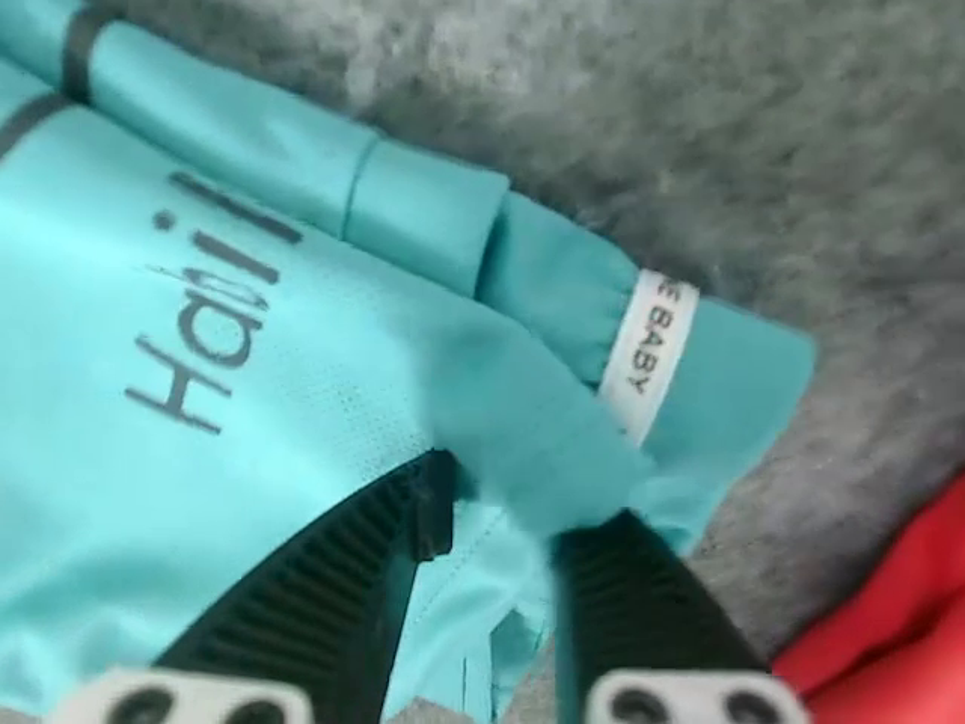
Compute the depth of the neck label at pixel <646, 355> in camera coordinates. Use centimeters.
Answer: 12.3 centimeters
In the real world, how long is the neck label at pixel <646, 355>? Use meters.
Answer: 0.027 meters
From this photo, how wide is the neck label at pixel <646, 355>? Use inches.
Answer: 0.5 inches
